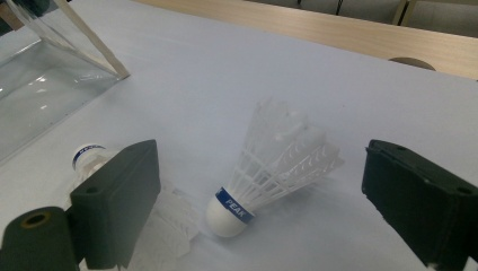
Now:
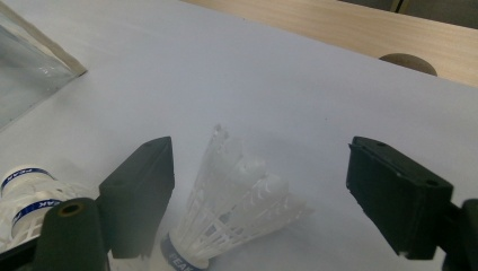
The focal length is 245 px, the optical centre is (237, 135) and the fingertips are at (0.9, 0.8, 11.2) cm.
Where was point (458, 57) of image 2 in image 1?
[454, 58]
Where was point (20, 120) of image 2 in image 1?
[75, 114]
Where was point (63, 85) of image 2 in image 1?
[110, 86]
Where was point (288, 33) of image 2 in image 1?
[304, 41]
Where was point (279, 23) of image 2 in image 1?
[294, 35]
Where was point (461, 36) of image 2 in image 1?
[456, 43]
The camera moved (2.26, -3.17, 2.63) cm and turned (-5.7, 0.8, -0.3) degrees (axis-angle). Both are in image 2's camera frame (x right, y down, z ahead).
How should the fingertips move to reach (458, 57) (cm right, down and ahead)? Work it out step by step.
In image 1: (454, 58)
Lens distortion: small
Without the rotation = (454, 58) rotated by (5.7, -0.8, 0.3) degrees = (456, 33)
Parallax in y = 33 - 57 = -24 px
Pixels from centre = 33 - 135 = -102 px
Depth = (focal length × move down - pixels from centre × move ahead) / parallax = (245 × (-3.17) - (-102) × 2.63) / (-24) = (-776.65 - (-268.26)) / (-24) = -508.39 / (-24) = 21.2 cm
Right of the camera ≈ 19.2 cm
Down from the camera ≈ -6.9 cm
From the fingertips = (right, down, depth) - fingertips = (19.2, -6.9, 21.2) - (0.9, 0.8, 11.2) = (18.3, -7.7, 10.0) cm
Between the fingers? no
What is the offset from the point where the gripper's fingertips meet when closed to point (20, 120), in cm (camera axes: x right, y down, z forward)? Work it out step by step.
In image 1: (75, 114)
Lens distortion: small
Without the rotation = (75, 114) rotated by (5.7, -0.8, 0.3) degrees = (68, 88)
Parallax in x = 68 - 20 = 48 px
Pixels from centre = 68 - 237 = -169 px
Depth = (focal length × move right - pixels from centre × move ahead) / parallax = (245 × 2.26 - (-169) × 2.63) / 48 = (553.7 - (-444.47)) / 48 = 998.17 / 48 = 20.8 cm
Right of the camera ≈ -18.6 cm
Down from the camera ≈ -1.3 cm
From the fingertips = (right, down, depth) - fingertips = (-18.6, -1.3, 20.8) - (0.9, 0.8, 11.2) = (-19.5, -2.1, 9.6) cm
Between the fingers? no
